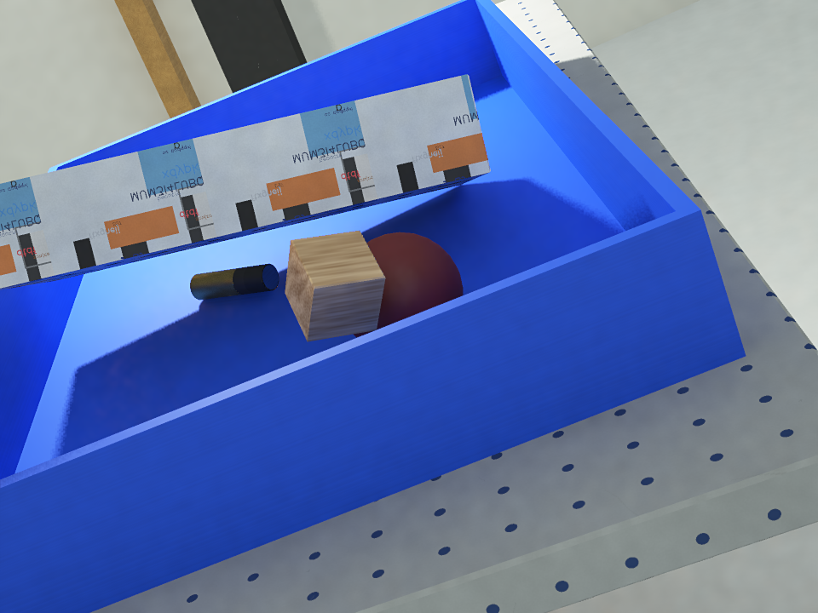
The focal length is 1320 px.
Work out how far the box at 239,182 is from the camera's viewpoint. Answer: 0.723 metres
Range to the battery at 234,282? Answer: 0.883 metres
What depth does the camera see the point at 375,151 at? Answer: 0.725 metres
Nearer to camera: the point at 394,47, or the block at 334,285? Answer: The block at 334,285
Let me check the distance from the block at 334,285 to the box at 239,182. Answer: 0.125 metres
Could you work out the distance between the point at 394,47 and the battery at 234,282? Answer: 0.327 metres
